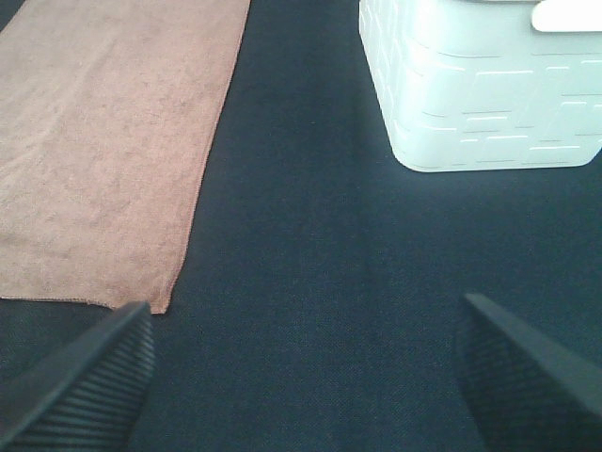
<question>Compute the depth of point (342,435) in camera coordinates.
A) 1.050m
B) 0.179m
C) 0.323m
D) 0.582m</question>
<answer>C) 0.323m</answer>
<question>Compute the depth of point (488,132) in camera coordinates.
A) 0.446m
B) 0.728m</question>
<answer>A) 0.446m</answer>
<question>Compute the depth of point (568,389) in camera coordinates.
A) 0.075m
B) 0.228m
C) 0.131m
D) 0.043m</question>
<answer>A) 0.075m</answer>
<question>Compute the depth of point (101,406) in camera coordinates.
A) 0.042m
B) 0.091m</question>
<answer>B) 0.091m</answer>
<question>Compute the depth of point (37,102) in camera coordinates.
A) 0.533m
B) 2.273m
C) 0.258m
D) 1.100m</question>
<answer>A) 0.533m</answer>
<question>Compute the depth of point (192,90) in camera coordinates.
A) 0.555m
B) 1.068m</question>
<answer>A) 0.555m</answer>
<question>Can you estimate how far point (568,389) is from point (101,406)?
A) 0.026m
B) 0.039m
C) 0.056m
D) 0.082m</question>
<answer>D) 0.082m</answer>
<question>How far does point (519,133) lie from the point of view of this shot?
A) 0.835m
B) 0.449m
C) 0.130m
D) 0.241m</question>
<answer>B) 0.449m</answer>
